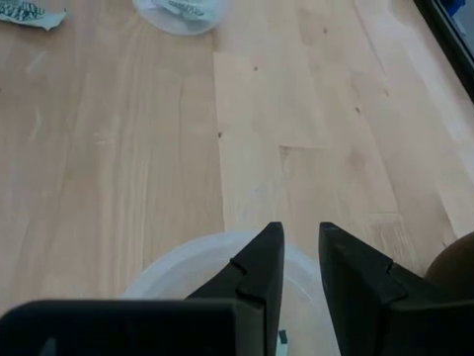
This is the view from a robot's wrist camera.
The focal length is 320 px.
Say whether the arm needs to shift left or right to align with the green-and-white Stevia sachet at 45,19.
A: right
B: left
B
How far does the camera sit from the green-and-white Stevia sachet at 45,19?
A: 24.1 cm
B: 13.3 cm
A
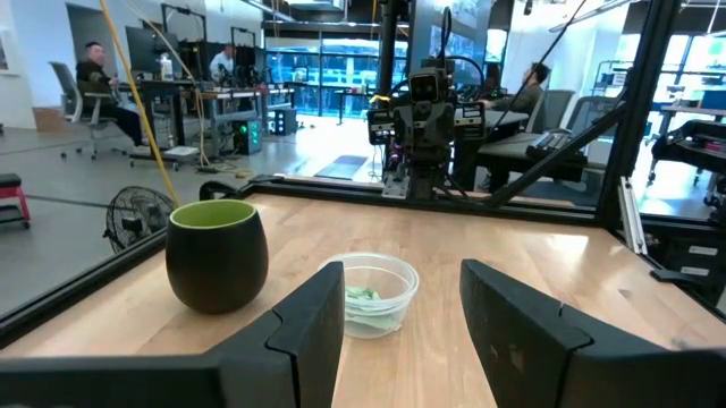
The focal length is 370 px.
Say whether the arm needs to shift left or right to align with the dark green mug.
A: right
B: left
B
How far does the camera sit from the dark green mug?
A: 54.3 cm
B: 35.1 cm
B
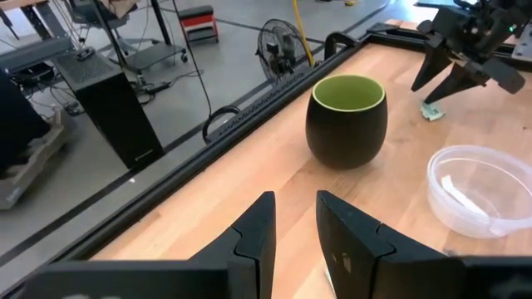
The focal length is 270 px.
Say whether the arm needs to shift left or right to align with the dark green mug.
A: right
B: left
A
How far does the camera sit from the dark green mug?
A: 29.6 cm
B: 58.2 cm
A
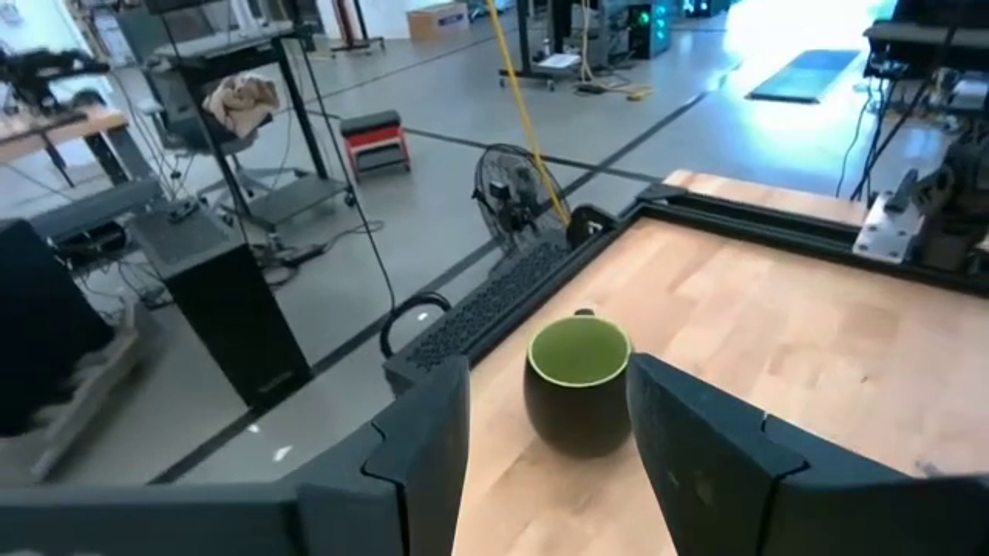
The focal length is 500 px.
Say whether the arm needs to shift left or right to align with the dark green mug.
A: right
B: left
A
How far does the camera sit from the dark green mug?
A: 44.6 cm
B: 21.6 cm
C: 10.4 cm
A
